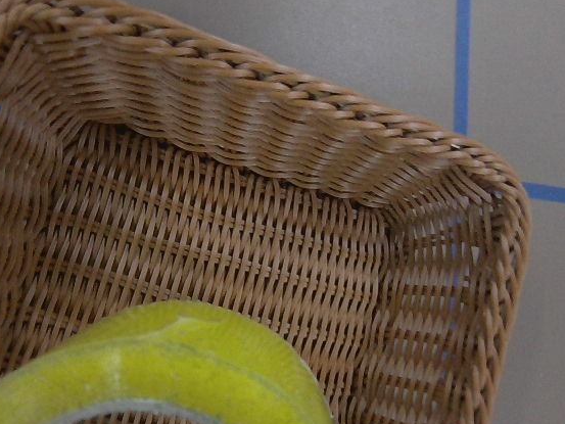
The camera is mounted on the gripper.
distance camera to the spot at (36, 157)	21.4 centimetres.
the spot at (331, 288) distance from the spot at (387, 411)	6.7 centimetres.
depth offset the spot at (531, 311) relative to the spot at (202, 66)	11.5 centimetres.
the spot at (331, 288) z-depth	25.6 centimetres.
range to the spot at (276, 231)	25.1 centimetres.
